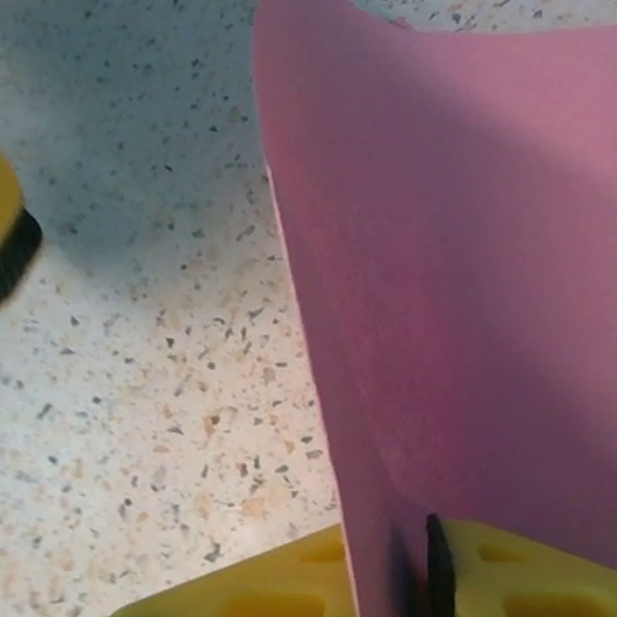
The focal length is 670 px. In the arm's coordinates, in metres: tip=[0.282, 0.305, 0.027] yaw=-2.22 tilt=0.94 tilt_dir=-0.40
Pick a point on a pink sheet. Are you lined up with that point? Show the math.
Pink sheet: pixel (487, 193)
Where the gripper would land if it went straight down: (412, 553)
Gap right in the picture: about 0.011 m
Gap up in the picture: about 0.068 m
Picture right, in the arm's axes = (cos(yaw), sin(yaw)) = (cos(-2.22), sin(-2.22)) = (-0.605, -0.797)
Picture up, in the arm's axes = (-sin(yaw), cos(yaw)) = (0.797, -0.605)
Move = gap right * picture right + gap up * picture up = 0.011 * (-0.605, -0.797) + 0.068 * (0.797, -0.605) = (0.048, -0.050) m
Target = tip + move = (0.282, 0.305) + (0.048, -0.050) = (0.330, 0.255) m
Length of the move = sqrt(0.048^2 + (-0.050)^2) = 0.069 m
Lined up (within 0.02 m)? 0.069 >= 0.02, so no
